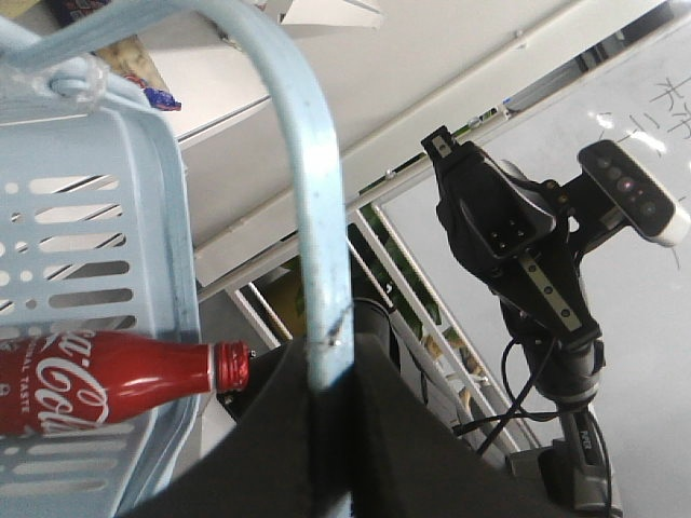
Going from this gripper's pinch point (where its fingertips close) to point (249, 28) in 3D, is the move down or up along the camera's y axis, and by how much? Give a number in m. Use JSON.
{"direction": "up", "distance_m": 0.065}

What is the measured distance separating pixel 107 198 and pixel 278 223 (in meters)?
1.25

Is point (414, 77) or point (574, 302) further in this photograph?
point (414, 77)

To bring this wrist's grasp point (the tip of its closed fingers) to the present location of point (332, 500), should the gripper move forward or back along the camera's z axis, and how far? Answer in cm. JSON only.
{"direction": "back", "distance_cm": 3.3}

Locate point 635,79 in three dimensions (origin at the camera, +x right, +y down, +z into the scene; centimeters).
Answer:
(55.4, -28.9, 98.7)

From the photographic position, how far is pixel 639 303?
43.28 inches

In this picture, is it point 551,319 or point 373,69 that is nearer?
point 551,319

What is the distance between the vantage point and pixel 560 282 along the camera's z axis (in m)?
0.32

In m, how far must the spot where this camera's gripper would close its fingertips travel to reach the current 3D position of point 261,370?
0.39

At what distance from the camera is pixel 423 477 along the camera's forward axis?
0.213 feet

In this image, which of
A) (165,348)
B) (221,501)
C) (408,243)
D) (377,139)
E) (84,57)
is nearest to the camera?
(221,501)

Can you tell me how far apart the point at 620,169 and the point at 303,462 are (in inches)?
12.42

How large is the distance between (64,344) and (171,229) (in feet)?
0.27

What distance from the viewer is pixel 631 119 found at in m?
1.01

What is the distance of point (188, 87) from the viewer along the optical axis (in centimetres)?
87.1

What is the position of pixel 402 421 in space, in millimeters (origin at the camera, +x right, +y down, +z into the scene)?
(10, 28, 81)

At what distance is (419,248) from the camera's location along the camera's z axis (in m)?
1.16

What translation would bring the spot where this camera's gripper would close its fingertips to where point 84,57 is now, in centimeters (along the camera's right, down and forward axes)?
(-9.3, -9.7, 7.9)

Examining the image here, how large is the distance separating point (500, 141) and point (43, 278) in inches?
36.26

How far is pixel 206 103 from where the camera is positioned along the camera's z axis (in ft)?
2.94

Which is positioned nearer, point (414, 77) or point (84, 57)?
point (84, 57)

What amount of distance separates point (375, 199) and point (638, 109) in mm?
524

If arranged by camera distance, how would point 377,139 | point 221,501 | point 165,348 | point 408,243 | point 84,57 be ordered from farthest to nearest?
point 377,139 > point 408,243 > point 165,348 > point 84,57 > point 221,501

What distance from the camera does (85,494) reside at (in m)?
0.27

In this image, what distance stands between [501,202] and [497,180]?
1.3 centimetres

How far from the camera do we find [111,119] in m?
0.28

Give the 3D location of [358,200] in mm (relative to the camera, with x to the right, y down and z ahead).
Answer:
(55, -80, 1178)
